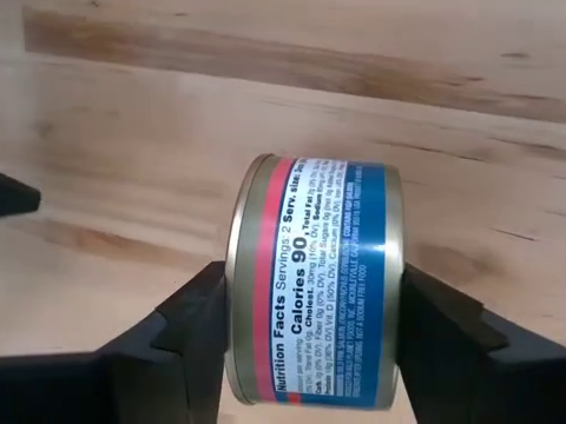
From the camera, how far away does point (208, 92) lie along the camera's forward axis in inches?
6.94

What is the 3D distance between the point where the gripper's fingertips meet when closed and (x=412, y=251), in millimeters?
79

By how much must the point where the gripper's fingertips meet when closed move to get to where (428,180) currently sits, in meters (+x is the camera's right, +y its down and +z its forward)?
(0.053, -0.032, 0.053)

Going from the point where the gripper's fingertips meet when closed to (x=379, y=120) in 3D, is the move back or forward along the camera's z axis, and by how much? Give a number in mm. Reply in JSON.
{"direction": "forward", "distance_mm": 52}

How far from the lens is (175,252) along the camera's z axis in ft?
0.667

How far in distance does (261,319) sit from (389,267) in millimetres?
33

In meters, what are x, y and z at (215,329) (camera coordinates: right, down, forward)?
(-0.013, 0.023, 0.075)

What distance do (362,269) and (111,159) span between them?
159 mm

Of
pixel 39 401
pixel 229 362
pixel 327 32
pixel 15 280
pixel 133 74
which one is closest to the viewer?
pixel 39 401

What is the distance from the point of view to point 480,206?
0.159m

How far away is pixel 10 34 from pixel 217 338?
21.2 centimetres

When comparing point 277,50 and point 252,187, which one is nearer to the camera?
point 252,187

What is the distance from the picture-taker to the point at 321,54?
6.29 inches

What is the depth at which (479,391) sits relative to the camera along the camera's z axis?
0.061m

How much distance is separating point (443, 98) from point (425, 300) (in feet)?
0.337

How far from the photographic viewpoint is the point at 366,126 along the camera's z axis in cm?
16.3

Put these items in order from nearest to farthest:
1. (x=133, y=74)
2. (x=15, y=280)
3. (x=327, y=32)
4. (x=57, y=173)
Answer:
(x=327, y=32), (x=133, y=74), (x=57, y=173), (x=15, y=280)

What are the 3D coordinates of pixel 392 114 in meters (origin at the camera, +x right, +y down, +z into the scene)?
(0.045, -0.040, 0.159)

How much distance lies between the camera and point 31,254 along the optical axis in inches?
9.08

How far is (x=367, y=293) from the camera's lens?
8.9 centimetres

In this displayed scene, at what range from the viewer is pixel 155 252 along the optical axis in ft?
0.677

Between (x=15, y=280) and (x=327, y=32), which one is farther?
(x=15, y=280)

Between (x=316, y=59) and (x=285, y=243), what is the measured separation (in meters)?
0.100

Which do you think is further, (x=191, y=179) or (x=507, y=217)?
(x=191, y=179)

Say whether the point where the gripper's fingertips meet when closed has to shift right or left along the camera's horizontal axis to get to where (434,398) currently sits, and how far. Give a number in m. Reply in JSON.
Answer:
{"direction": "right", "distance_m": 0.021}

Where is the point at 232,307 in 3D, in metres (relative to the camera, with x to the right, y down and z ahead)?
(-0.012, 0.023, 0.092)

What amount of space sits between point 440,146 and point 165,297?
160 mm
